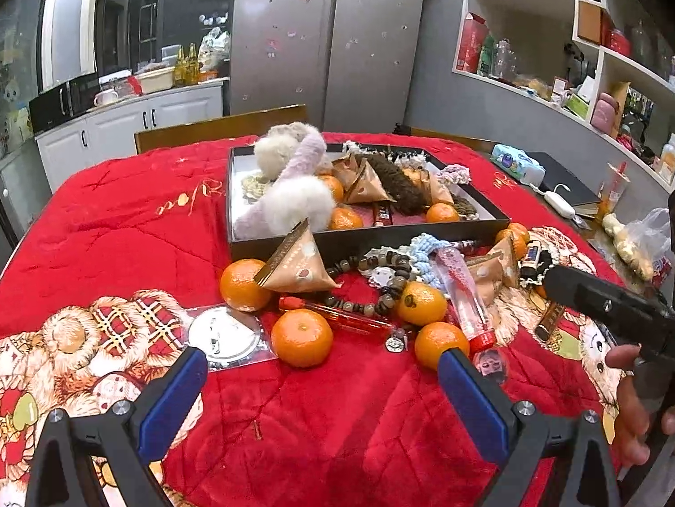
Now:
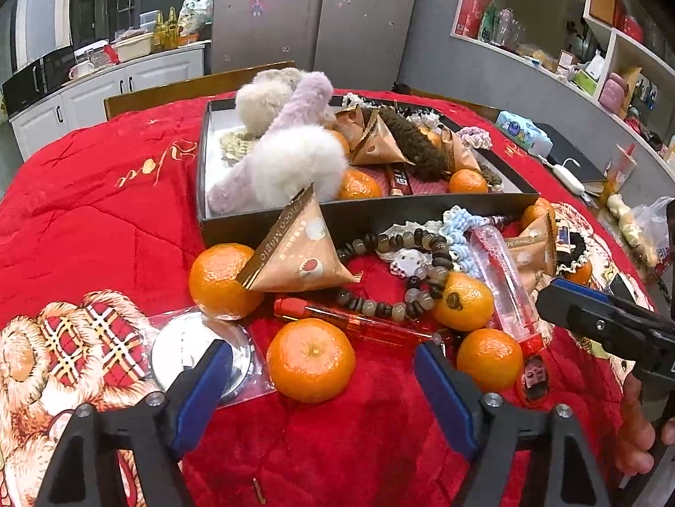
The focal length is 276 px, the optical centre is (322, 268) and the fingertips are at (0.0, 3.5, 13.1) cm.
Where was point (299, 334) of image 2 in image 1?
[294, 317]
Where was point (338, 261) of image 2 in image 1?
[325, 272]
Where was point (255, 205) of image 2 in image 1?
[268, 233]
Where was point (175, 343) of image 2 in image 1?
[207, 325]
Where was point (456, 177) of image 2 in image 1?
[432, 210]
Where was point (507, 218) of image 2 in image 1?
[477, 242]
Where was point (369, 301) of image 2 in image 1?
[349, 302]
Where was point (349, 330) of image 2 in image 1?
[332, 320]
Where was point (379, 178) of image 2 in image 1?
[367, 214]
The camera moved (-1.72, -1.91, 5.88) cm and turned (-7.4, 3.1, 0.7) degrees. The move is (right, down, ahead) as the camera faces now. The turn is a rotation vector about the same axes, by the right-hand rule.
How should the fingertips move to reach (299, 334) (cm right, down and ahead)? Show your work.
In image 1: (294, 317)
Lens distortion: small
With the camera's turn undone = (294, 317) rotated by (7.4, -3.1, -0.7) degrees = (280, 281)
Parallax in y = 281 - 334 = -53 px
Pixels from centre = 281 - 268 = 13 px
Depth = (focal length · move down - pixels from centre · move ahead) / parallax = (276 · (-1.91) - 13 · 5.88) / (-53) = (-527.16 - 76.44) / (-53) = -603.6 / (-53) = 11.4 cm
Right of the camera = (x - centre x) · depth / focal length = (299 - 322) · 11.4 / 276 = -0.9 cm
Down from the camera = (y - centre y) · depth / focal length = (334 - 268) · 11.4 / 276 = 2.7 cm
Offset = (right, down, depth) - fingertips = (-0.9, 2.7, 11.4) - (0.0, 3.5, 13.1) = (-0.9, -0.8, -1.7) cm
If I closed now, would that point be between the fingertips? maybe
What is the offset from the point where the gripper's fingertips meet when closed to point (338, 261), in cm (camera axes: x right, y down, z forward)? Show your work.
In image 1: (325, 272)
Lens distortion: small
With the camera's turn undone = (325, 272) rotated by (7.4, -3.1, -0.7) degrees = (310, 236)
Parallax in x = 310 - 338 = -28 px
Pixels from centre = 310 - 322 = -12 px
Depth = (focal length · move right - pixels from centre · move ahead) / parallax = (276 · (-1.72) - (-12) · 5.88) / (-28) = (-474.72 - (-70.56)) / (-28) = -404.16 / (-28) = 14.4 cm
Right of the camera = (x - centre x) · depth / focal length = (338 - 322) · 14.4 / 276 = 0.8 cm
Down from the camera = (y - centre y) · depth / focal length = (261 - 268) · 14.4 / 276 = -0.4 cm
Offset = (right, down, depth) - fingertips = (0.8, -0.4, 14.4) - (0.0, 3.5, 13.1) = (0.8, -3.9, 1.3) cm
If I closed now, would that point be between the fingertips? no
